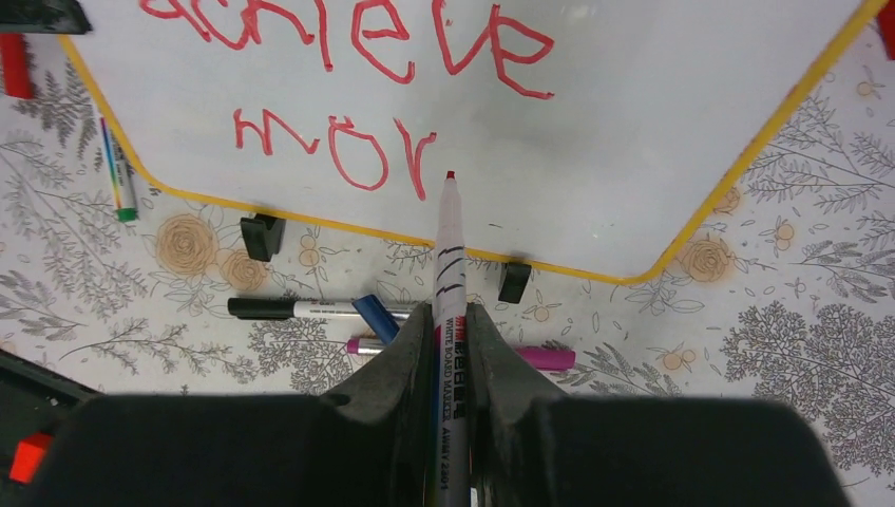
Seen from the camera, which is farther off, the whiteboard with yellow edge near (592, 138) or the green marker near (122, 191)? the green marker
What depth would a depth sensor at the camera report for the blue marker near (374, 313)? 27 centimeters
